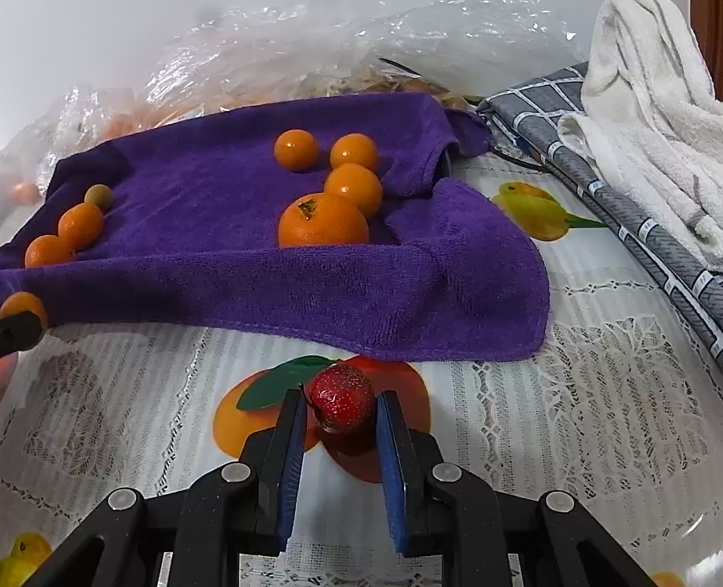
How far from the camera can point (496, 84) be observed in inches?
12.02

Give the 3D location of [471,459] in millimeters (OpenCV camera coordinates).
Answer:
(38, 56, 116)

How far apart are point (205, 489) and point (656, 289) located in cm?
21.8

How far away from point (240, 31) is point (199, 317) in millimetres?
317

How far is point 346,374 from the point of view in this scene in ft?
0.393

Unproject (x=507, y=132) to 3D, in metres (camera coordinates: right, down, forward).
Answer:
(0.120, -0.131, 0.269)

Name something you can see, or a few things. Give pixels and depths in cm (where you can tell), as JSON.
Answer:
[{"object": "white towel", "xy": [668, 124]}, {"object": "red strawberry", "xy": [340, 397], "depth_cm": 11.3}, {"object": "grey checked cloth", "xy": [664, 240]}]

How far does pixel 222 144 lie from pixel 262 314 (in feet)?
0.736

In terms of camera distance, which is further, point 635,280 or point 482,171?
point 482,171

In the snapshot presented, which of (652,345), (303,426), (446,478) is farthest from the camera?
(652,345)

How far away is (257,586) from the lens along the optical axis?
89mm

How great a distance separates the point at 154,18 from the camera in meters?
0.313

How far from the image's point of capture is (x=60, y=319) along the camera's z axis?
177 mm

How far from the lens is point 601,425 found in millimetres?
115

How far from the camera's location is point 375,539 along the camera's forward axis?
0.100m

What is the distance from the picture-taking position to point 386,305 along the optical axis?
14.0 cm

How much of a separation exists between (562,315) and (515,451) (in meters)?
0.070

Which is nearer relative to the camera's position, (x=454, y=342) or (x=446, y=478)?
(x=446, y=478)
